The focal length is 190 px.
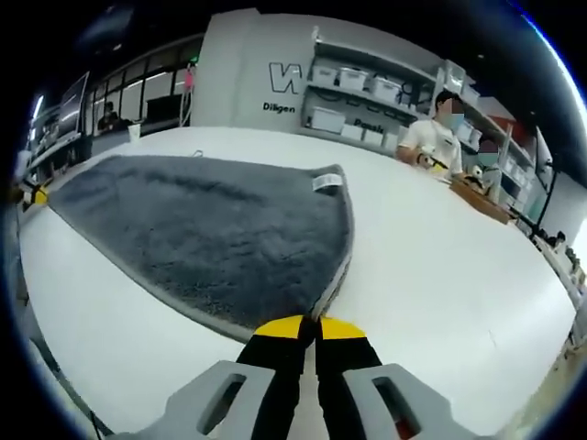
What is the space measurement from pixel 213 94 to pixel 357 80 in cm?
191.3

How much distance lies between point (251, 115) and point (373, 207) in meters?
2.699

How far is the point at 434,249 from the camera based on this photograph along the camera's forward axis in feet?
0.821

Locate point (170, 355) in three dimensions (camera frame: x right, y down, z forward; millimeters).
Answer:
(-89, 85, 85)

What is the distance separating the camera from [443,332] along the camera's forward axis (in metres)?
0.131

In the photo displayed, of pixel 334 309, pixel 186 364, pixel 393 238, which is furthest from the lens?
pixel 393 238

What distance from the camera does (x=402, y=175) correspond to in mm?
662

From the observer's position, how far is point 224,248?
0.170 meters

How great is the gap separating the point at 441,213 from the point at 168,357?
56.2cm

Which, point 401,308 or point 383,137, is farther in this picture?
point 383,137

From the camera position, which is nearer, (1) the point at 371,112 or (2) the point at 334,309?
(2) the point at 334,309

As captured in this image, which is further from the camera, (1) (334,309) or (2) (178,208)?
(2) (178,208)

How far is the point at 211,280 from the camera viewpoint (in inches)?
5.53

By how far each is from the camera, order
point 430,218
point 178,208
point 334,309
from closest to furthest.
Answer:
point 334,309 < point 178,208 < point 430,218

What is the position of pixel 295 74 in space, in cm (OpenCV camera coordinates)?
(-11.2, -209.3, 203.1)

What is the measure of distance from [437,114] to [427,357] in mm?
1488

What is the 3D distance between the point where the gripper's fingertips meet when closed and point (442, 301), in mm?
151

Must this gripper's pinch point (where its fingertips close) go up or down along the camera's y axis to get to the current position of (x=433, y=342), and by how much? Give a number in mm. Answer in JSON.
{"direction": "down", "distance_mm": 47}

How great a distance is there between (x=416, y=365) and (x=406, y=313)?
0.054 m

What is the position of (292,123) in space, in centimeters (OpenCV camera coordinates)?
(-16.5, -146.3, 241.9)

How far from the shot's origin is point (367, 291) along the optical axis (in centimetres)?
16.7

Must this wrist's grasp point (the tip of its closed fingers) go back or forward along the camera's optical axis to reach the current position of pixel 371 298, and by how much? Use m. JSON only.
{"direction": "forward", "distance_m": 0.034}

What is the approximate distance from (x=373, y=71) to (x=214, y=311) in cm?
299.5

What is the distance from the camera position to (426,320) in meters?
0.144

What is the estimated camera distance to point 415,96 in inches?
77.99

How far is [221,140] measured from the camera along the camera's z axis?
63.1 cm

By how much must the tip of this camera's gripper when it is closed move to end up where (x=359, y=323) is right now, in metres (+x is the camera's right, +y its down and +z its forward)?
(0.034, 0.021, 0.011)
